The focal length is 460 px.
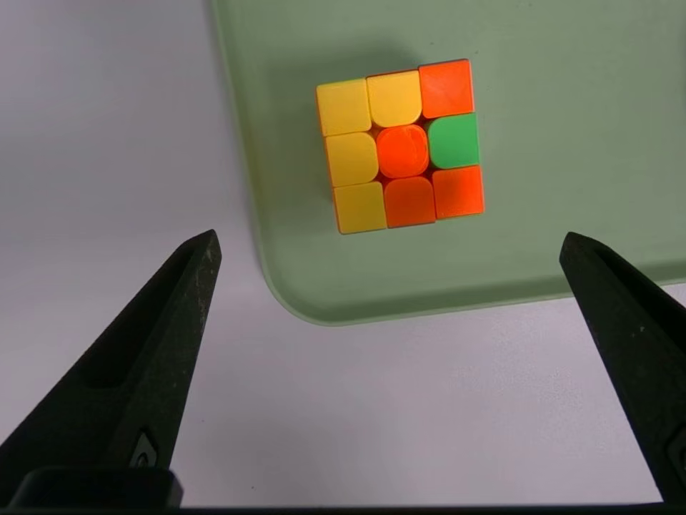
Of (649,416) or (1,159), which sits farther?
(1,159)

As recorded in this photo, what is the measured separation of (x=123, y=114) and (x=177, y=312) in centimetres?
17.1

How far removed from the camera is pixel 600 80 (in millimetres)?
211

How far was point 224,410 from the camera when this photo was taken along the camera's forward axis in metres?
0.262

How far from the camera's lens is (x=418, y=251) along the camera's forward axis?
234 mm

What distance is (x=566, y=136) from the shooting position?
21.7 cm

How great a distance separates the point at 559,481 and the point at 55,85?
1.124ft

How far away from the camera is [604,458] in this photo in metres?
0.258

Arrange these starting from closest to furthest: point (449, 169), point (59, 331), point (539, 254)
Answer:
point (449, 169)
point (539, 254)
point (59, 331)

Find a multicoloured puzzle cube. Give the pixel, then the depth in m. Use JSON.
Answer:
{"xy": [402, 146], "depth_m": 0.168}

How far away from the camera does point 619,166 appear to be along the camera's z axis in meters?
0.219

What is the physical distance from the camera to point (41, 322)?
9.98 inches

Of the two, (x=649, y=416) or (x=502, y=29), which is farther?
(x=502, y=29)

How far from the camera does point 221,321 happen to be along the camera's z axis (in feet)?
0.818

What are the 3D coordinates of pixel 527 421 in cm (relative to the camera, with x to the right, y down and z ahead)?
(10.3, 9.2, 25.5)

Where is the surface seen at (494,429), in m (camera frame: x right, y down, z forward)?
(0.086, 0.097, 0.257)

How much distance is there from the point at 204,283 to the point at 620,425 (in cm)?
25.2

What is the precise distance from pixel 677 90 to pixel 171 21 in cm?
23.8
